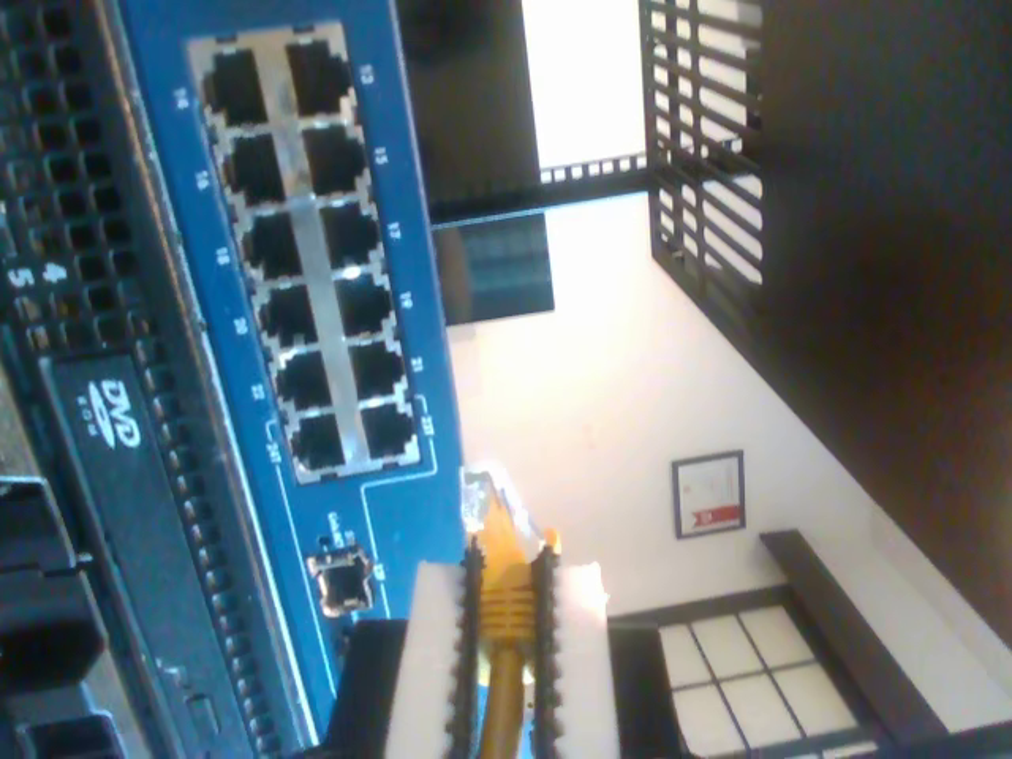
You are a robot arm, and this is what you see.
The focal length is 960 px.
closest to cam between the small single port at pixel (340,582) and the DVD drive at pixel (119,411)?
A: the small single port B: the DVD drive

B

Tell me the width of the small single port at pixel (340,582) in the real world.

1.3 centimetres

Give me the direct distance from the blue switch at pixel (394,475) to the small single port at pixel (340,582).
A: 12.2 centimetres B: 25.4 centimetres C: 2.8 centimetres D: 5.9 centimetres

C

